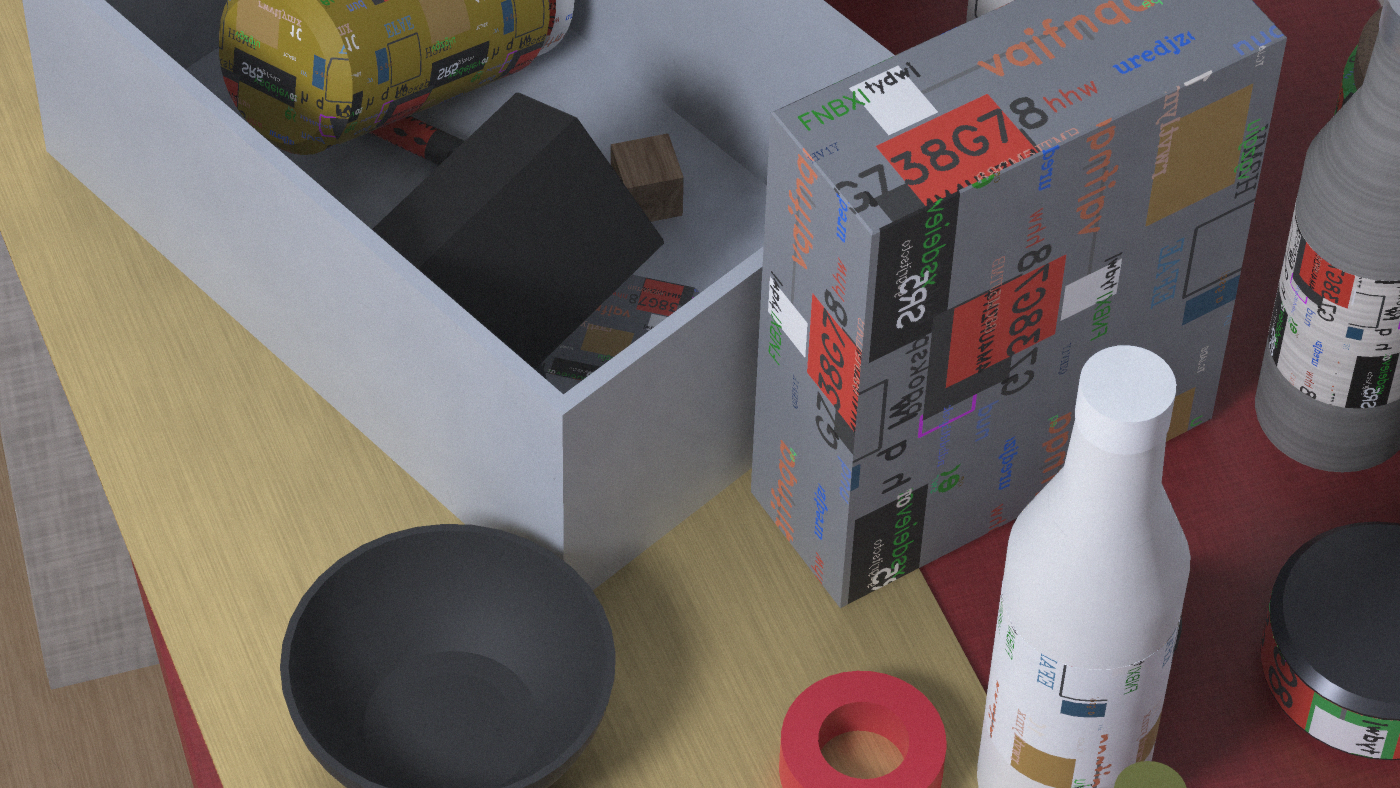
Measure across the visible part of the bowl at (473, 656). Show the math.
Actual size ≈ 11.6 cm
Endpoints: (281, 656), (615, 656)
Size in the image = 615 - 281 = 334 px
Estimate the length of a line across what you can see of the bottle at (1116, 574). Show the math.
Actual size ≈ 5.9 cm
Endpoints: (1006, 559), (1186, 585)
Size in the image = √((1186 - 1006)² + (585 - 559)²) = 182 px
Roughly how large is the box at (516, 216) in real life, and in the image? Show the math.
Actual size ≈ 7.7 cm
Endpoints: (454, 152), (601, 303)
Size in the image = √((601 - 454)² + (303 - 152)²) = 211 px
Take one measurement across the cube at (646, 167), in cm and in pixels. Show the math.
Actual size ≈ 3.2 cm
Endpoints: (641, 139), (657, 220)
Size in the image = √((657 - 641)² + (220 - 139)²) = 83 px
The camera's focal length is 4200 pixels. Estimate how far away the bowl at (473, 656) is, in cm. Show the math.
Distance from the camera = focal length × actual size / size in the image = 4200 × 11.6 / 334 = 145.9 cm
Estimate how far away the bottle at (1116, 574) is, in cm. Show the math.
Distance from the camera = focal length × actual size / size in the image = 4200 × 5.9 / 182 = 136.2 cm
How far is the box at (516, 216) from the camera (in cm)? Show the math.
Distance from the camera = focal length × actual size / size in the image = 4200 × 7.7 / 211 = 153.3 cm
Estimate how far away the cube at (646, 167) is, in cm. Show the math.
Distance from the camera = focal length × actual size / size in the image = 4200 × 3.2 / 83 = 161.9 cm
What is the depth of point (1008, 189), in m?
1.384
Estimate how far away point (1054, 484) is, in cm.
135.3
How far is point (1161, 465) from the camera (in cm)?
132.8
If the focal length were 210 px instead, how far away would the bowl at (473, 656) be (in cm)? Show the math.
Distance from the camera = focal length × actual size / size in the image = 210 × 11.6 / 334 = 7.3 cm
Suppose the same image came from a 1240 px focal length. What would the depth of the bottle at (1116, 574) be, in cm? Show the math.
Distance from the camera = focal length × actual size / size in the image = 1240 × 5.9 / 182 = 40.2 cm
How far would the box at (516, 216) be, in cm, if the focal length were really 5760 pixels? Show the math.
Distance from the camera = focal length × actual size / size in the image = 5760 × 7.7 / 211 = 210.2 cm
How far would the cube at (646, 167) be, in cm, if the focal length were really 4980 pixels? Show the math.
Distance from the camera = focal length × actual size / size in the image = 4980 × 3.2 / 83 = 192.0 cm
